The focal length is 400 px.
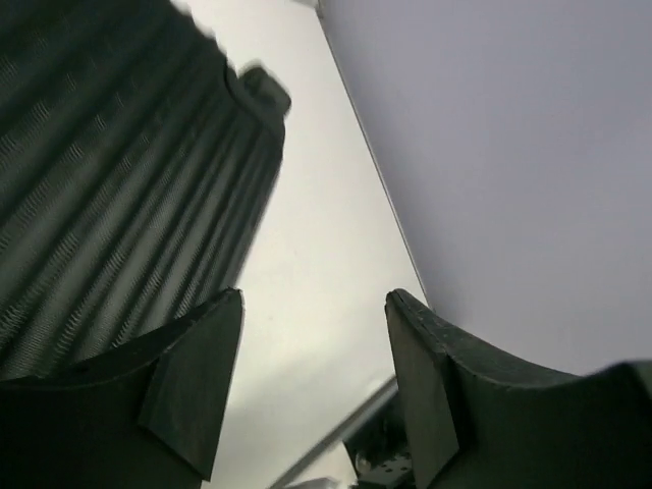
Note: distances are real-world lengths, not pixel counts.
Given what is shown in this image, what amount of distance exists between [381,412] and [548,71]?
0.604 metres

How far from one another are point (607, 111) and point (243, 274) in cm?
59.7

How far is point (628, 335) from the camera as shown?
64.8 cm

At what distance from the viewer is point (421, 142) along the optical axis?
2.610ft

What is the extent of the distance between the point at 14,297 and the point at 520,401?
18.2cm

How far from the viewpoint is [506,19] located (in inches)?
26.02

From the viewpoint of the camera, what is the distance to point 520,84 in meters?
0.669

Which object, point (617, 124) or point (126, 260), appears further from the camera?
point (617, 124)

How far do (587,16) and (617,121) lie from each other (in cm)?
16.6

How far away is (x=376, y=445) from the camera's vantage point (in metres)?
0.563

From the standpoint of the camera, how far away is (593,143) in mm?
620

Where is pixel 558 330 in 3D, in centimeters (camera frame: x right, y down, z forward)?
(41.5, 15.1, 71.0)

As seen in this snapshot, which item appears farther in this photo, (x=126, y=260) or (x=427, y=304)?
(x=427, y=304)

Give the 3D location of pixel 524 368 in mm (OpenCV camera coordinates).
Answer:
(36, 23, 73)

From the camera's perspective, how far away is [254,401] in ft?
1.485

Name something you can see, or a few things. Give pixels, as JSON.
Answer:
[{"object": "ribbed shell", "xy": [113, 173]}]

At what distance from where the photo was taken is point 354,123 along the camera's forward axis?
2.605 feet

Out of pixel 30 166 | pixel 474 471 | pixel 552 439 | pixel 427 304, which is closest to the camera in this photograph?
pixel 552 439
